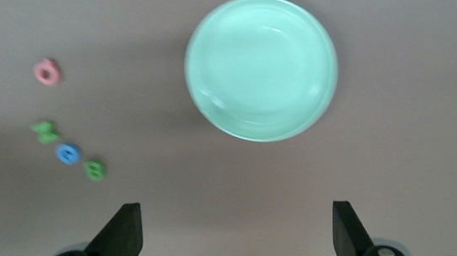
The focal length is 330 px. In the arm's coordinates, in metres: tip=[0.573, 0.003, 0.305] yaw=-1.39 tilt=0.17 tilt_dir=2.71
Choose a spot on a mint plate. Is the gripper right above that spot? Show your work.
Mint plate: at (262, 68)
Going straight down, the gripper lands at: (269, 78)
Error right in the picture ≈ -0.011 m
Error up in the picture ≈ 0.014 m
Picture right, in the arm's axes = (cos(yaw), sin(yaw)) = (cos(-1.39), sin(-1.39)) = (0.180, -0.984)
Picture up, in the arm's axes = (-sin(yaw), cos(yaw)) = (0.984, 0.180)
Move = error right * picture right + error up * picture up = -0.011 * (0.180, -0.984) + 0.014 * (0.984, 0.180) = (0.012, 0.013) m
New position = tip + move = (0.573, 0.003) + (0.012, 0.013) = (0.585, 0.016) m
Distance to move = sqrt(0.012^2 + 0.013^2) = 0.018 m
Lined up (within 0.02 m)? 0.018 < 0.02, so yes
